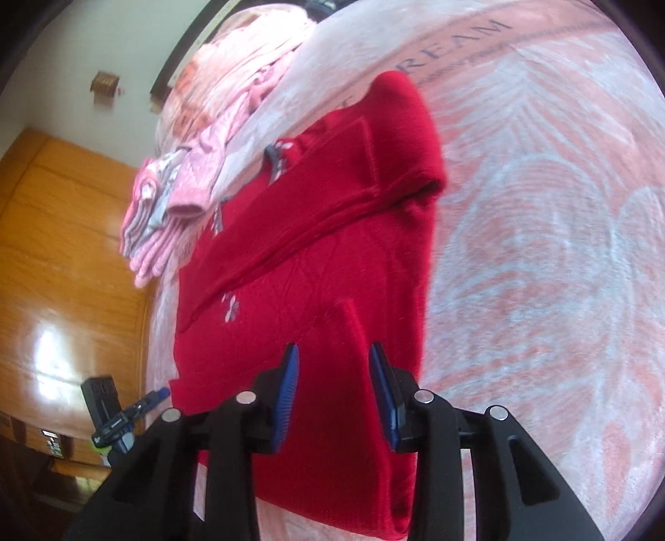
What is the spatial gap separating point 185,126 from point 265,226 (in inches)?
29.58

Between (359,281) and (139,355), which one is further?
(139,355)

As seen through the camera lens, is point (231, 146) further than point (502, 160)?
Yes

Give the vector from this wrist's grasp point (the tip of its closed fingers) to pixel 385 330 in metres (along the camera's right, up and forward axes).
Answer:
(0.031, 0.008, 0.020)

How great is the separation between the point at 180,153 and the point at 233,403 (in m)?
0.812

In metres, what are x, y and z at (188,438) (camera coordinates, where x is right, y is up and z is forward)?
(-0.047, -0.050, 0.062)

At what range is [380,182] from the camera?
0.171m

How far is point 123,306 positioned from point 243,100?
1729mm

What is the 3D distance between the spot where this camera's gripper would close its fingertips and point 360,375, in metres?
0.034

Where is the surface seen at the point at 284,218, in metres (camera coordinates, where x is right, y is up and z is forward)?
(-0.047, 0.064, 0.241)

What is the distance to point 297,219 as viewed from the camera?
227mm

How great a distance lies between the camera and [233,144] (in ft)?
1.843

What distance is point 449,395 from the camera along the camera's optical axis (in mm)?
115

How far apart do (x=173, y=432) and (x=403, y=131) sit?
0.210 meters

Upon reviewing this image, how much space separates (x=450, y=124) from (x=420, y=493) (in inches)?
8.42

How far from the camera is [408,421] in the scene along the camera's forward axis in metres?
0.070

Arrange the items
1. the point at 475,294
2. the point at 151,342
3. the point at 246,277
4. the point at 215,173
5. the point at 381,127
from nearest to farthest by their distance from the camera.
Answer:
the point at 475,294 → the point at 381,127 → the point at 246,277 → the point at 215,173 → the point at 151,342

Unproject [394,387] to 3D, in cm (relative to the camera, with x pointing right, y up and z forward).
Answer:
(2.2, -3.7, 8.3)

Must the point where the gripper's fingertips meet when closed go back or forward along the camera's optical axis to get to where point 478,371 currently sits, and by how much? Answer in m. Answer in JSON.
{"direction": "back", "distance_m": 0.021}

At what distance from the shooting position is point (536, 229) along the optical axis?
102mm

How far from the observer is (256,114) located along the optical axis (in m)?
0.525

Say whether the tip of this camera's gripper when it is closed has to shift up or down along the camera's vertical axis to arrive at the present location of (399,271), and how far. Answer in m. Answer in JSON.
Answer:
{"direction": "up", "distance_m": 0.044}

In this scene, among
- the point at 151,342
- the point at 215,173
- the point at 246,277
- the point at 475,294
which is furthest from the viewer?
the point at 151,342

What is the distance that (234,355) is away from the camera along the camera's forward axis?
26.0 cm

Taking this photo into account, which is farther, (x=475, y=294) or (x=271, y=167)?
(x=271, y=167)

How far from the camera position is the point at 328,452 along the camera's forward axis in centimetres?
14.8

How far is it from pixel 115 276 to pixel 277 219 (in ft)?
6.647
